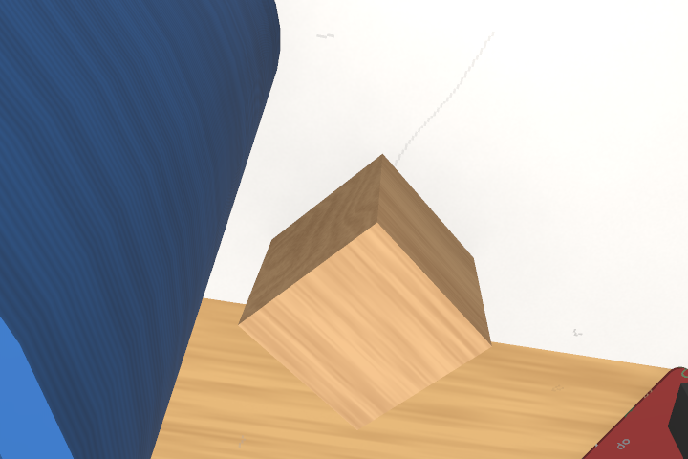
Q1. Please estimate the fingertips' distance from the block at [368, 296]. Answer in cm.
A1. Approximately 2.0 cm.

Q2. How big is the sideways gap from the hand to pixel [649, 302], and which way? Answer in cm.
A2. Best guess: 6.5 cm right.

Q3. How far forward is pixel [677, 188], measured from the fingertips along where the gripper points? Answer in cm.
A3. Close to 4.3 cm.

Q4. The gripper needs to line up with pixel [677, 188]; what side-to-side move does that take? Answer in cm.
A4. 6.7 cm right to line up with pixel [677, 188].

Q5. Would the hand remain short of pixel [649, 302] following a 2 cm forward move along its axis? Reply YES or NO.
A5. YES

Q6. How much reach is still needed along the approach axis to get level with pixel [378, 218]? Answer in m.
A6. 0.010 m from the fingertips.

